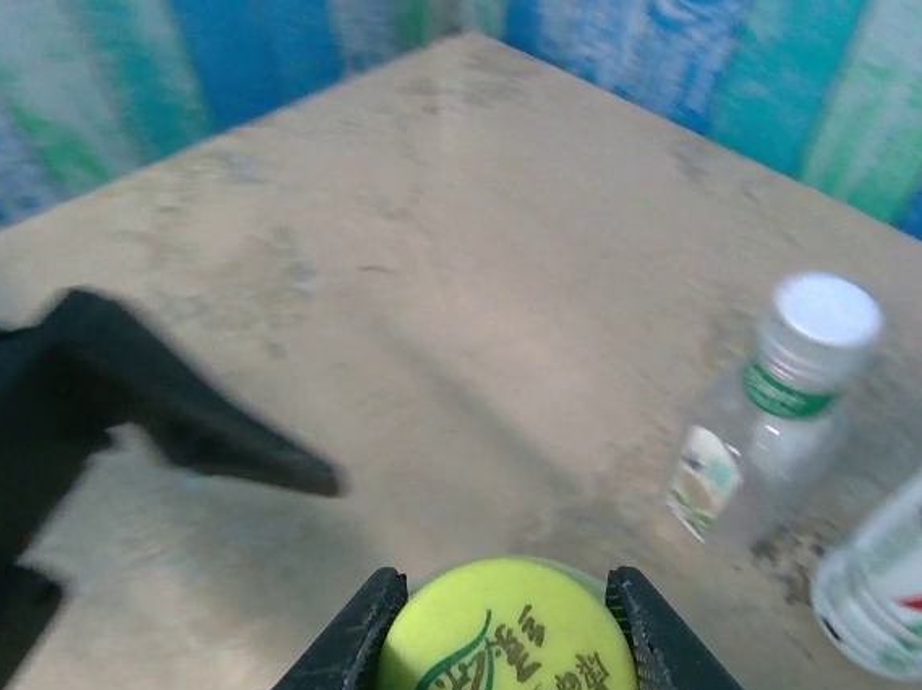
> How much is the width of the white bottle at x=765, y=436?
61 mm
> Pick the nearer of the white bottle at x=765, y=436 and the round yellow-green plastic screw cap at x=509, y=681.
the round yellow-green plastic screw cap
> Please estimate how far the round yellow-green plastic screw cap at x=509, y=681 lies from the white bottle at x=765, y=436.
231 mm
